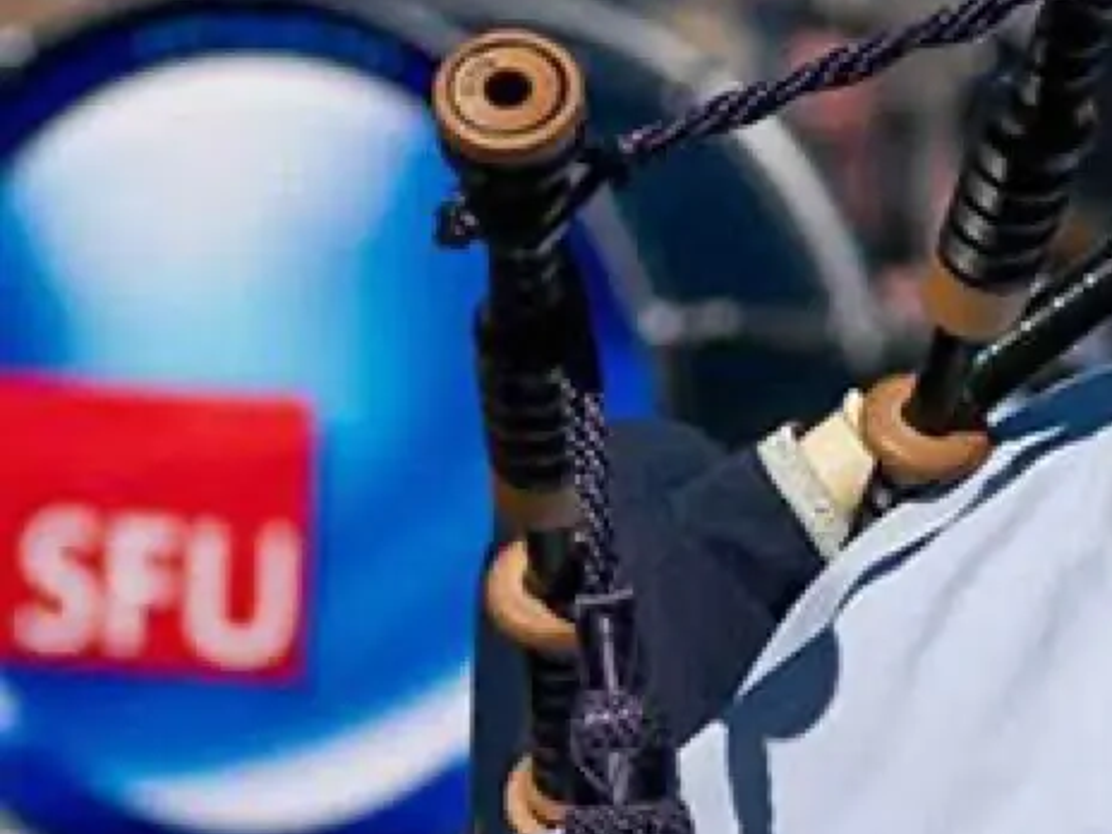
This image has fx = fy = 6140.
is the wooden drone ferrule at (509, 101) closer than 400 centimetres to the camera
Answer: yes
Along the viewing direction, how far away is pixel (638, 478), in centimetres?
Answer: Approximately 190.1 centimetres.
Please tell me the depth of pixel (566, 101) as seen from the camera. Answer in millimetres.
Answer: Pixel (566, 101) sits about 1720 millimetres away.
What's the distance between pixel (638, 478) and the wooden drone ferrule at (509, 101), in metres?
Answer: Just about 0.209 metres.
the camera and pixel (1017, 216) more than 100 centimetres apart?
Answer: yes
